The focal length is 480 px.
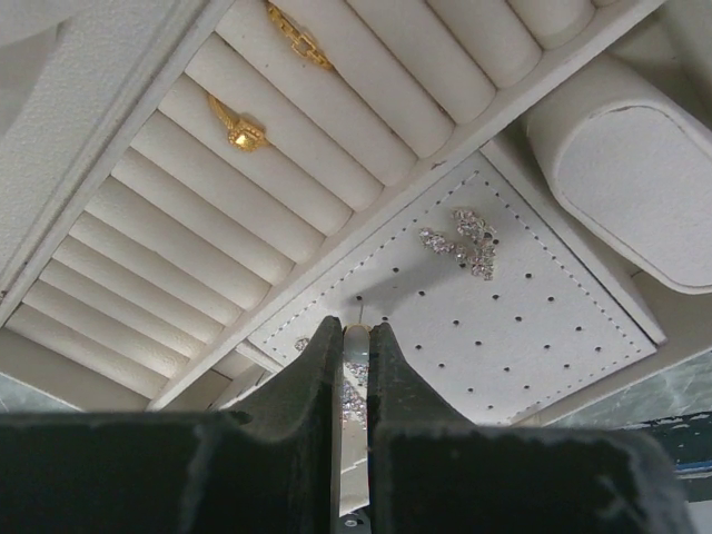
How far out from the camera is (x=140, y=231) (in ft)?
0.497

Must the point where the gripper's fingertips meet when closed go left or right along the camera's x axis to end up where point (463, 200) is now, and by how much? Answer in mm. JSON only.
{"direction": "right", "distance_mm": 27}

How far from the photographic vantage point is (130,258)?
15.9cm

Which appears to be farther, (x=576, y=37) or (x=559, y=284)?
(x=559, y=284)

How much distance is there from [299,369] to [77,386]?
5.12 inches

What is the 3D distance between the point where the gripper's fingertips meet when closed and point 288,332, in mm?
30

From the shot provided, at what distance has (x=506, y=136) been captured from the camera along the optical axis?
0.123 metres

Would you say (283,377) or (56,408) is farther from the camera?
(56,408)

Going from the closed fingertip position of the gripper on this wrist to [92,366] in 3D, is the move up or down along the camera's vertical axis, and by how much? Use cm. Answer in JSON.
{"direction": "down", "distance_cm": 2.0}

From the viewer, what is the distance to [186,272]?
0.530 feet

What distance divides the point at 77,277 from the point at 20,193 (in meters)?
0.041

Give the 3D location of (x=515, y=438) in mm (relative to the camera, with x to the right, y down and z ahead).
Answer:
(11, 12, 32)

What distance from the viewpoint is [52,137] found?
0.121 meters

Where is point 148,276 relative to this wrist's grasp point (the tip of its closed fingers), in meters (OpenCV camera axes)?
(-0.071, -0.015, 0.014)

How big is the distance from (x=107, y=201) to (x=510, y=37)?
120 mm

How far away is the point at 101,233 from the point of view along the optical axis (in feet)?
0.502

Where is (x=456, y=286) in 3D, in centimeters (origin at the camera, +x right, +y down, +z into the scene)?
(3.1, 0.6, 14.7)

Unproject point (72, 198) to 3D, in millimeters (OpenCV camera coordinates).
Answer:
(-78, -19, 136)

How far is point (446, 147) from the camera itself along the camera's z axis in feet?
0.404

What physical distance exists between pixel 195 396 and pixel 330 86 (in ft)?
0.460

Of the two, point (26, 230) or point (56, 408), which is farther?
point (56, 408)

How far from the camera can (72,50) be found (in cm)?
10.8

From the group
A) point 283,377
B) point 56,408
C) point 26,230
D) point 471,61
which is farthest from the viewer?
point 56,408

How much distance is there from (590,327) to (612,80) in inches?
3.10

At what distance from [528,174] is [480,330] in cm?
5.7

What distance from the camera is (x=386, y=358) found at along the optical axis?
105 mm

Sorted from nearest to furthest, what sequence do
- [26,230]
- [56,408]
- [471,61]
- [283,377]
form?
1. [283,377]
2. [471,61]
3. [26,230]
4. [56,408]
